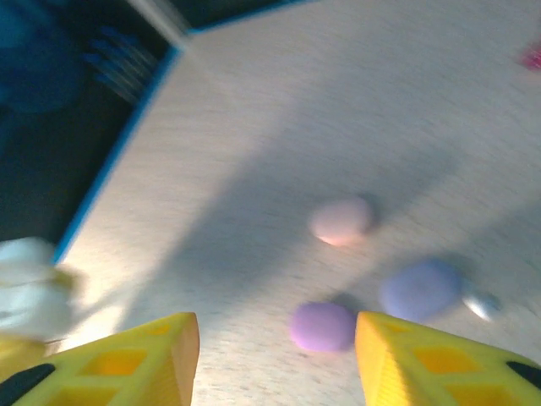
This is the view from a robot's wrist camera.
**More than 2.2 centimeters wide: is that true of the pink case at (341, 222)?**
Yes

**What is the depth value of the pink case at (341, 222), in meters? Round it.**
0.31 meters

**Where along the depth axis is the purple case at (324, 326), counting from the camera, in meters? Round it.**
0.28 meters

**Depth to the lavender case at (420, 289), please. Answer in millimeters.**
250 millimeters

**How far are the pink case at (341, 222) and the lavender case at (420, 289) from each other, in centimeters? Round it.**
9 centimeters

